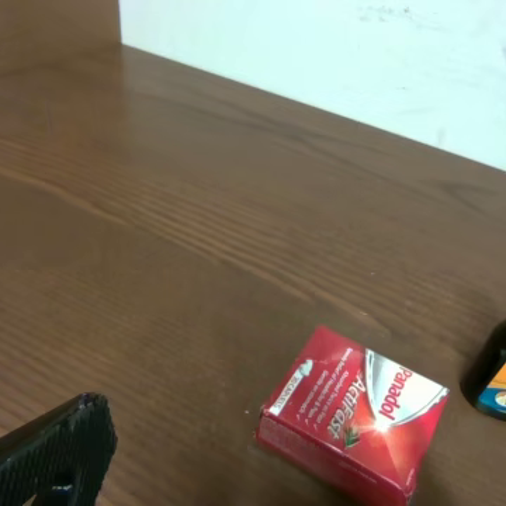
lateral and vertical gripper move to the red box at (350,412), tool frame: 1.8 cm to the right / 10.9 cm down
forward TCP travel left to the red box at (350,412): 10.9 cm
